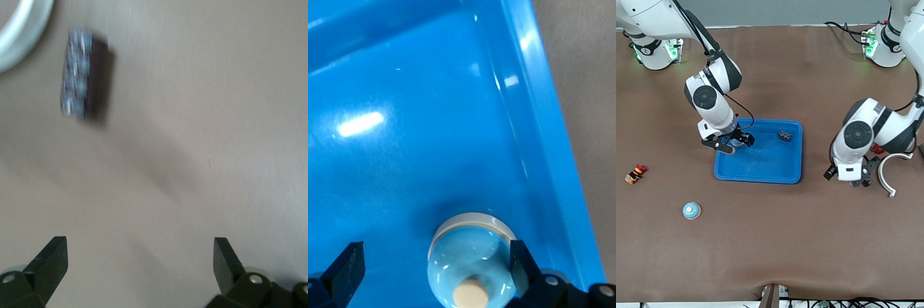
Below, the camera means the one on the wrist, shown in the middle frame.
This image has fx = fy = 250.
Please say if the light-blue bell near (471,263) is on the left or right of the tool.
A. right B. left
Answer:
A. right
